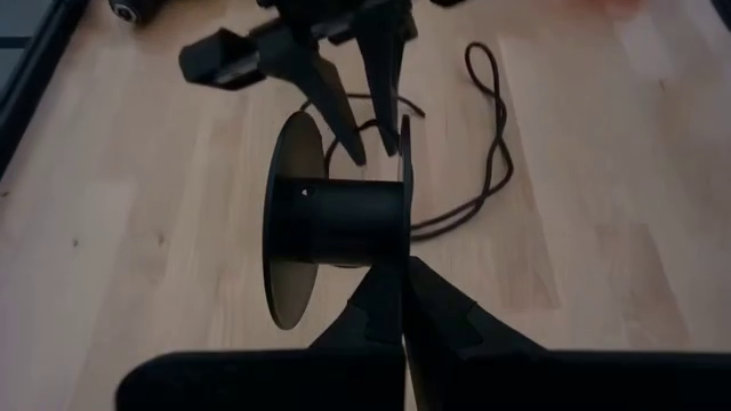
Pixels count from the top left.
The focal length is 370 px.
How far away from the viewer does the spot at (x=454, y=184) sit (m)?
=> 0.317
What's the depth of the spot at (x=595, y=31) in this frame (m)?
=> 0.395
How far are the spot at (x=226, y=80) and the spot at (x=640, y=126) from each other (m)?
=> 0.357
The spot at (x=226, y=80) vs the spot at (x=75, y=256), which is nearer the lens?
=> spot at (x=226, y=80)
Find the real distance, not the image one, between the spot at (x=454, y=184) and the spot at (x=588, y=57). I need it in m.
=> 0.215
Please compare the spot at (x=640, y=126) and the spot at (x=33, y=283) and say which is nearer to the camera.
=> spot at (x=33, y=283)
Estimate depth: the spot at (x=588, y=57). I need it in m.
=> 0.379
